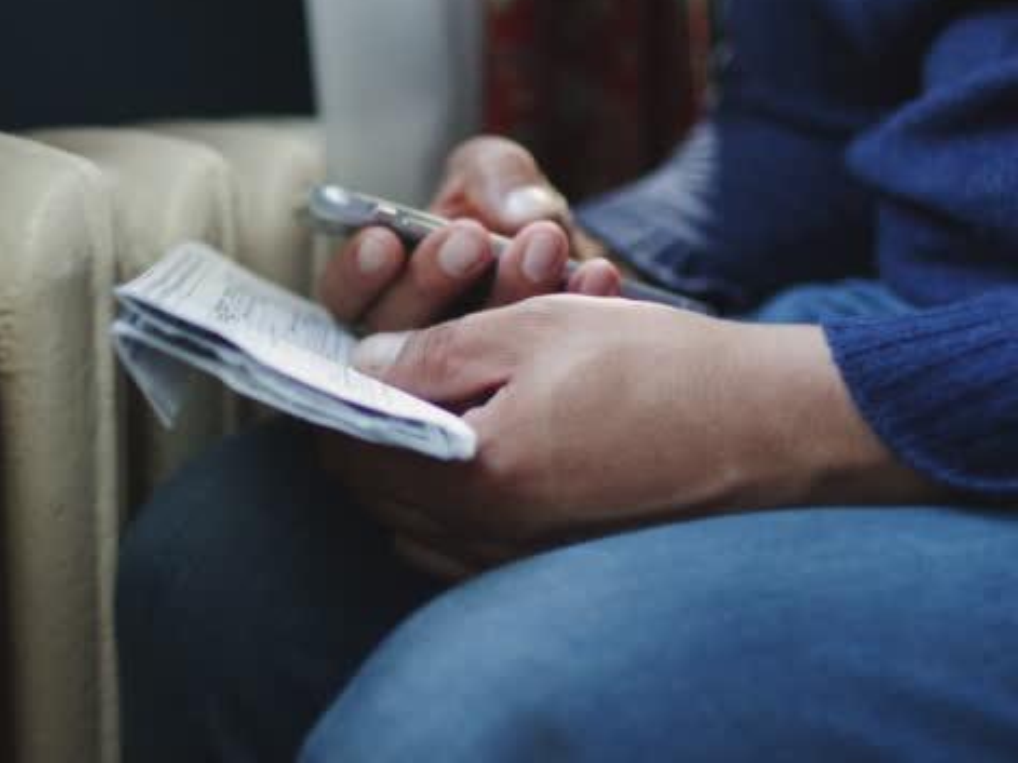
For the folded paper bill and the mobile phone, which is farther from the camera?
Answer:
the mobile phone
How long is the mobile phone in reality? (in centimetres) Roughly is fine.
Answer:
14cm
